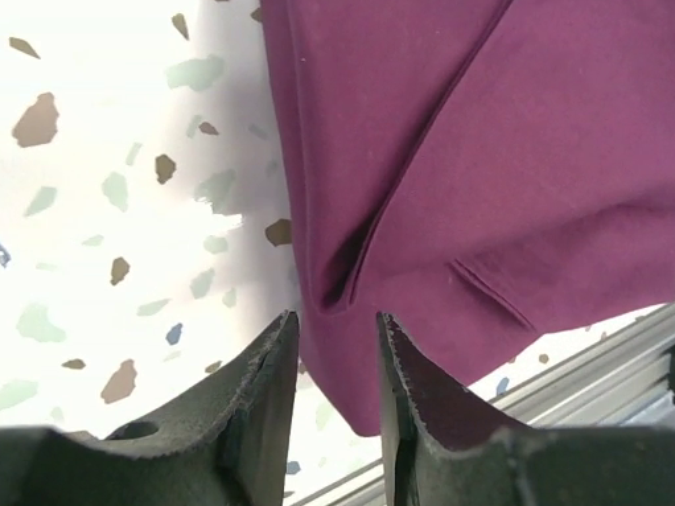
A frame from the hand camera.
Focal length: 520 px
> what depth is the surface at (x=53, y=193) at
20.8 centimetres
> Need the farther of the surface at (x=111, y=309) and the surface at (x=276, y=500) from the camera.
the surface at (x=111, y=309)
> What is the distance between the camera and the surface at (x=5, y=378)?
22.1 centimetres
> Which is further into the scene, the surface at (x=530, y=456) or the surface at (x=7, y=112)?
the surface at (x=7, y=112)
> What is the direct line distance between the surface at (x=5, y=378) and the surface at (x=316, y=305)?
13.7 centimetres
